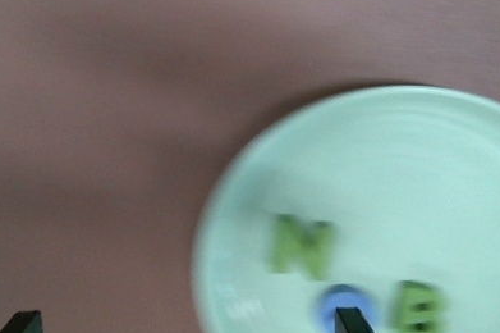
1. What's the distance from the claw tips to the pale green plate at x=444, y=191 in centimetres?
15.1
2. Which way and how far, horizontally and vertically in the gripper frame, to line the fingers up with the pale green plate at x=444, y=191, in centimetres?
right 12.3 / up 2.3
